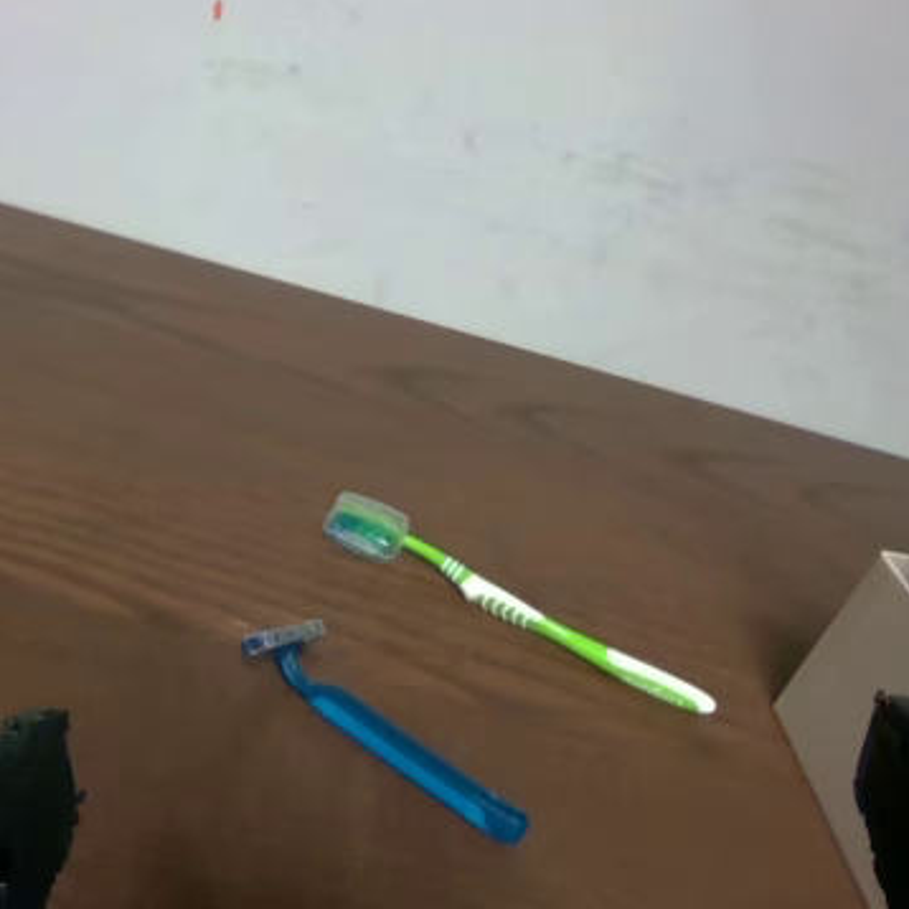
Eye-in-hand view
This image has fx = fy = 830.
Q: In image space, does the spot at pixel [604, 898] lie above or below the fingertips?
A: below
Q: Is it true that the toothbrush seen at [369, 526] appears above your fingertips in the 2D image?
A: yep
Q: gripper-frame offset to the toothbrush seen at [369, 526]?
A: 3.6 centimeters left, 12.3 centimeters down and 25.2 centimeters forward
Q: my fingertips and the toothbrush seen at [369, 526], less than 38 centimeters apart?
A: yep
